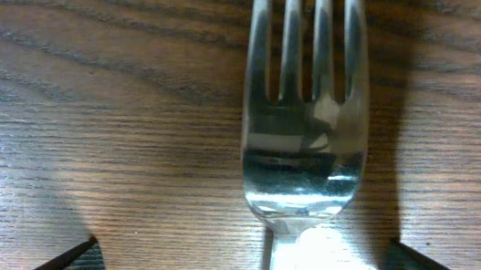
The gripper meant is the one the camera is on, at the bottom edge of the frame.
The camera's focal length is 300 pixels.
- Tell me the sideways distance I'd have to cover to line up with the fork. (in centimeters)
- 1.4 centimetres right
